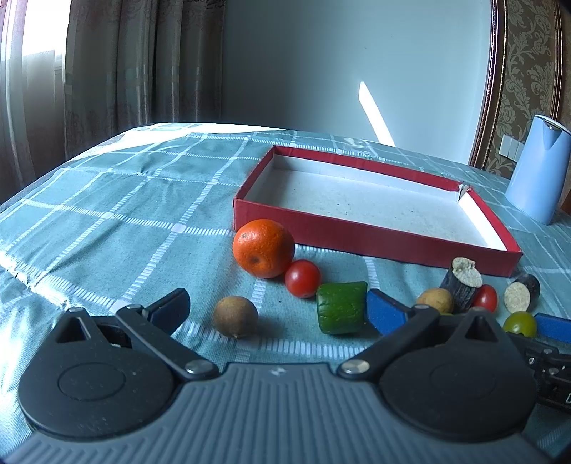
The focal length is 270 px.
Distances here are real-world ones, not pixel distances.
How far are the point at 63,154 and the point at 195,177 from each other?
576 millimetres

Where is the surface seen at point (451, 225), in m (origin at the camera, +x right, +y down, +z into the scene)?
(0.229, -0.001, 0.298)

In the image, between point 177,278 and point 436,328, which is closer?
point 436,328

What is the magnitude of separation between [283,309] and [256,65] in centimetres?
124.4

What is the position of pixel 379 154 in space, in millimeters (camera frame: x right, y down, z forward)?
(222, -157, 540)

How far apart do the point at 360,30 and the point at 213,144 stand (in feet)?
3.03

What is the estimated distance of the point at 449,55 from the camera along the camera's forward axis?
2.522 feet

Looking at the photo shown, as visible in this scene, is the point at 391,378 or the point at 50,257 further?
the point at 50,257

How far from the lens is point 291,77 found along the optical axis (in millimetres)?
1084

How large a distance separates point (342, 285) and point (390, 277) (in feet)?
0.28

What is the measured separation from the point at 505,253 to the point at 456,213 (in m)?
0.14

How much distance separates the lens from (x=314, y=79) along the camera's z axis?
105.4 centimetres

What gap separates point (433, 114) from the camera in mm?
920

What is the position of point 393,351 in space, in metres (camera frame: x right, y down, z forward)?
(0.033, 0.036, 0.065)

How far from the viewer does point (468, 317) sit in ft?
0.25

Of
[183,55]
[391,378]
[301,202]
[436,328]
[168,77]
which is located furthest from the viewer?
[183,55]

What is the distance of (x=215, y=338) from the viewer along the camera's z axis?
14.7 cm

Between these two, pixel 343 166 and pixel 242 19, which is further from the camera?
pixel 242 19

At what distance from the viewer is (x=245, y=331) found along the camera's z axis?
14.2 cm

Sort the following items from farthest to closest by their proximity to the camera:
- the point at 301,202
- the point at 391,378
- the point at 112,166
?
the point at 112,166, the point at 301,202, the point at 391,378

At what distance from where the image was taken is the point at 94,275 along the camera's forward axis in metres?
0.17

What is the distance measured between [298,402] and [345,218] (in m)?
0.25

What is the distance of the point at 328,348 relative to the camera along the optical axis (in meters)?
0.15
